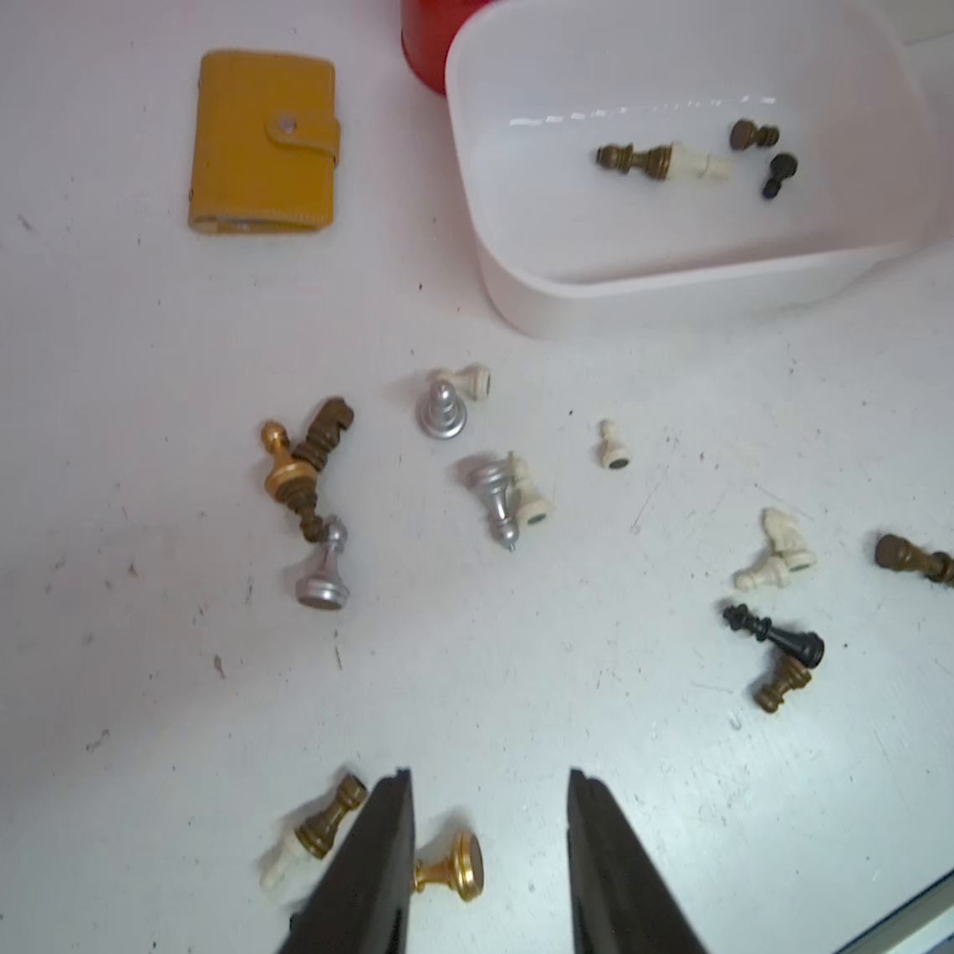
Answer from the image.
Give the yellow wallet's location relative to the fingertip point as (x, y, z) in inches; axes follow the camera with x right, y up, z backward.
(-4.9, 9.8, -8.8)
